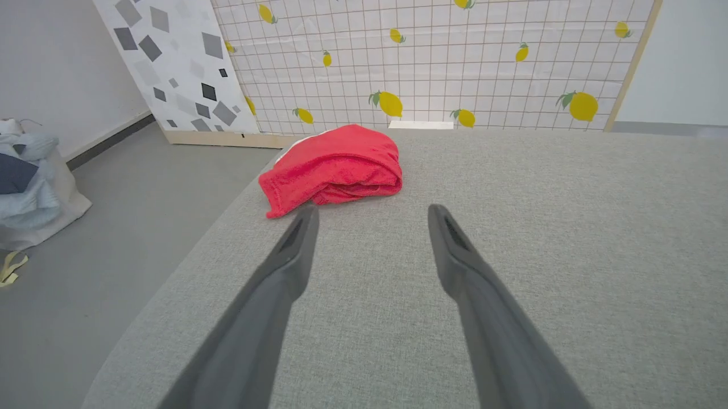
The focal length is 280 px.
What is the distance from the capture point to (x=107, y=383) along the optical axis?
8.99 inches

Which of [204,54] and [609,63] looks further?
[204,54]

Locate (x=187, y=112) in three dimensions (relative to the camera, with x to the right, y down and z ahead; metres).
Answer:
(-0.775, -0.357, 1.213)

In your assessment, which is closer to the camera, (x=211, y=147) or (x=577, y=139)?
(x=577, y=139)

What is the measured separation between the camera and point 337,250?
0.921 ft

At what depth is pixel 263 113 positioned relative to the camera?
44.00 inches

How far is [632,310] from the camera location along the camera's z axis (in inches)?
7.80

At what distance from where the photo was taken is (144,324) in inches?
10.32

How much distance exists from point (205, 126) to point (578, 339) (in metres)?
1.422

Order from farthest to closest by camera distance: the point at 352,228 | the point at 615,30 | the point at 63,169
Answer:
the point at 63,169 → the point at 615,30 → the point at 352,228

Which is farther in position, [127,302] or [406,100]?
[406,100]

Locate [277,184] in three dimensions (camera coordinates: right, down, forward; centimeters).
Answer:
(-10.5, -1.1, 34.1)

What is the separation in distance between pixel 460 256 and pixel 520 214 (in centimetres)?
23.9

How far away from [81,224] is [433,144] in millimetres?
1313

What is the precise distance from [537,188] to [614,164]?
0.384ft

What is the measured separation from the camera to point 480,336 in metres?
0.063

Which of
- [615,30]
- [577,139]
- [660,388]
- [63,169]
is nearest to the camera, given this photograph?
[660,388]

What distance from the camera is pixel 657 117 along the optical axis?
92.0 centimetres

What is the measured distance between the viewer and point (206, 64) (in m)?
1.033

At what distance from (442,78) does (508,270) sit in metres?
0.767

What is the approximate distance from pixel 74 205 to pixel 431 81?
4.556 ft

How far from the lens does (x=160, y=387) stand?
212 millimetres

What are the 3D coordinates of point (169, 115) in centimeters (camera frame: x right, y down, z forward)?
(-88.5, -35.7, 125.3)
